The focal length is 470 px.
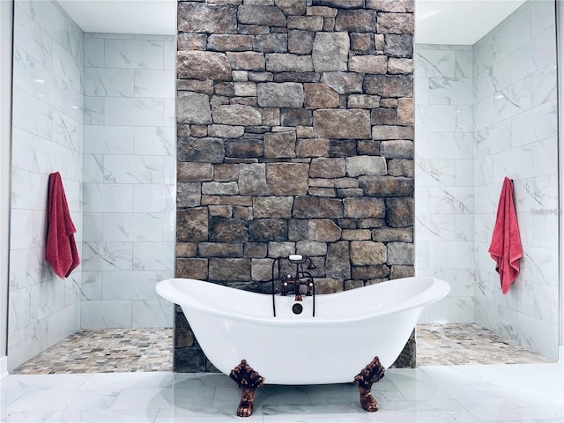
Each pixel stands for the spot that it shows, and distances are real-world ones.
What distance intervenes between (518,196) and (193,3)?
282 centimetres

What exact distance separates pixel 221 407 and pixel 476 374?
1659mm

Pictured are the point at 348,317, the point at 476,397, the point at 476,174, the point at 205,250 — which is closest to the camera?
the point at 348,317

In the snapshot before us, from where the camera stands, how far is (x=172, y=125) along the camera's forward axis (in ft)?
10.6

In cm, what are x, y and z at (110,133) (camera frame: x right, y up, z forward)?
(-115, 52, 314)

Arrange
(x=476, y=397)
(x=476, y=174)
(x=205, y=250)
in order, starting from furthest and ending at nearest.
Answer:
(x=476, y=174) → (x=205, y=250) → (x=476, y=397)

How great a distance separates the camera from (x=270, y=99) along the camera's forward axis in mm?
3148

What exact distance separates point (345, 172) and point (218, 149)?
2.84ft

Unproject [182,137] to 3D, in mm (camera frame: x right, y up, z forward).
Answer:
(-656, 487, 3098)

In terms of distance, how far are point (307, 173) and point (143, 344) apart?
64.5 inches

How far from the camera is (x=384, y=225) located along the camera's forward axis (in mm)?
3193

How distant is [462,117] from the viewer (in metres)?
3.87

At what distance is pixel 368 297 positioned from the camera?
9.75 feet

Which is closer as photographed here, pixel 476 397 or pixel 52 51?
pixel 476 397

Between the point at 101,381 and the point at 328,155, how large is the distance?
2.03 m

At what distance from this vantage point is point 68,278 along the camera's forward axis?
10.6 ft

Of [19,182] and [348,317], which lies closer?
[348,317]

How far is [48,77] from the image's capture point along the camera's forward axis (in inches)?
130

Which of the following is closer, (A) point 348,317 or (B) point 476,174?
(A) point 348,317

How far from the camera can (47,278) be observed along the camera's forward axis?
10.8ft

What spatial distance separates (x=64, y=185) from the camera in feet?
10.8

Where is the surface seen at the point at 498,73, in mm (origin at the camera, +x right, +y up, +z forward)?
(1750, 1116, 3789)

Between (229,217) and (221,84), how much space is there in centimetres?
89
